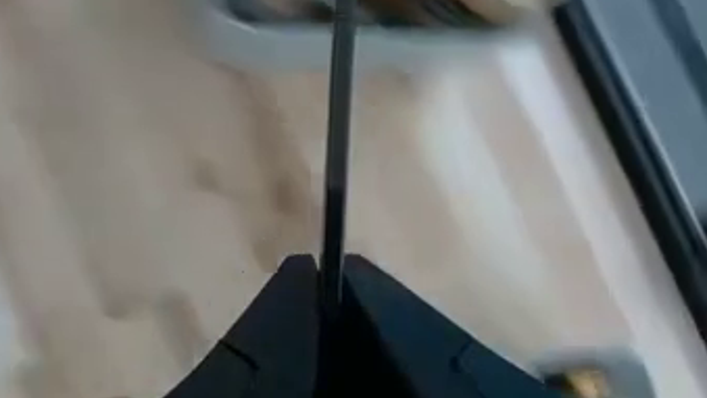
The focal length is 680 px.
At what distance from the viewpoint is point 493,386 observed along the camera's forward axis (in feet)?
0.221

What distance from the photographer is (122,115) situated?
381mm

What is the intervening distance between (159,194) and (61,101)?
7.7cm

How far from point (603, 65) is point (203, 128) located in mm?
293

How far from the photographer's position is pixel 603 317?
486 millimetres

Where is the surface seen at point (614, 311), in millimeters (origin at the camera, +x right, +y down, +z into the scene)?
(176, 77, 490)

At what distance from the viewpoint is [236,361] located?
69mm

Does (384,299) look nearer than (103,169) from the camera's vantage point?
Yes

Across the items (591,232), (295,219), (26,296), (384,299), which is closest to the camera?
(384,299)

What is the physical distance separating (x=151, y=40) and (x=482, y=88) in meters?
0.225

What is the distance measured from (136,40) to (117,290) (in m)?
0.147

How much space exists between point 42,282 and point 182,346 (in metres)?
0.085

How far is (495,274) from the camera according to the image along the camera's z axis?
459 mm

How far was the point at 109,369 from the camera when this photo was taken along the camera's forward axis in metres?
0.360

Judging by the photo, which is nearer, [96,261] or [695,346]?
[96,261]

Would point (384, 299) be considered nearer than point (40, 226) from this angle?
Yes

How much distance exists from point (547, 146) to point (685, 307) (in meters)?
0.153

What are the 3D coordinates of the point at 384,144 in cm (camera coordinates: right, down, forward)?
(1.9, -3.5, 44.3)

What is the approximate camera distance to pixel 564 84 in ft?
1.651

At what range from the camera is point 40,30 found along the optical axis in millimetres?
369

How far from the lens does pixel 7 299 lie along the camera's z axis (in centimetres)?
34.4

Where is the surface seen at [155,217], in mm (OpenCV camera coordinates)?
(-114, 11, 381)

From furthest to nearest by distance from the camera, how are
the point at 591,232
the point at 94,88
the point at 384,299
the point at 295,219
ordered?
the point at 591,232
the point at 295,219
the point at 94,88
the point at 384,299
